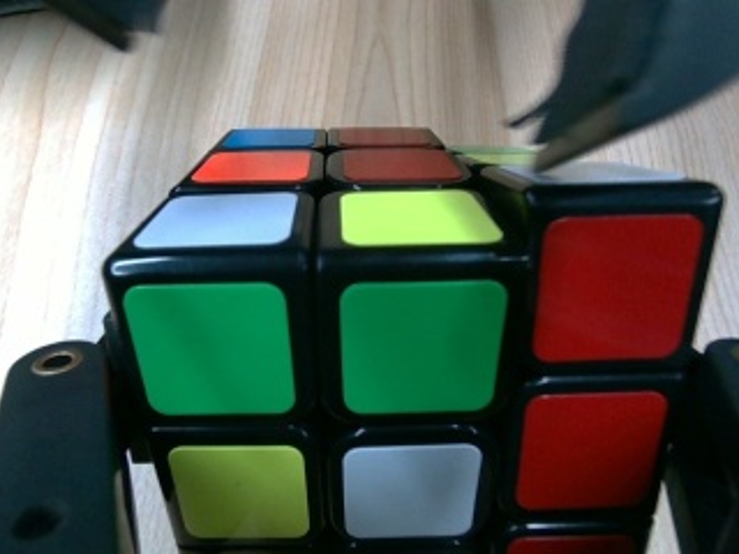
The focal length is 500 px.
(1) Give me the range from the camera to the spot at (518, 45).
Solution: about 16.8 centimetres
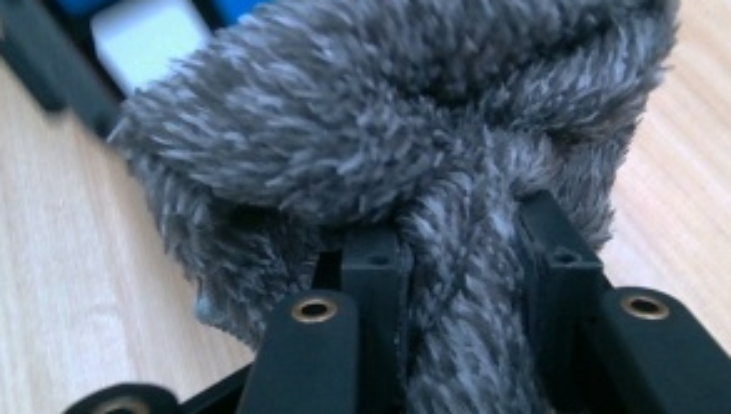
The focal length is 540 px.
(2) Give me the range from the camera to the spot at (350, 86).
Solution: about 8.1 centimetres
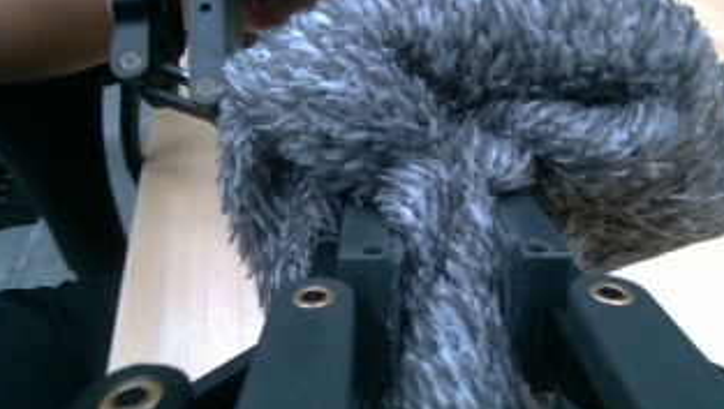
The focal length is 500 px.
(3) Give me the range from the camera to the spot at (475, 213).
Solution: about 8.2 centimetres
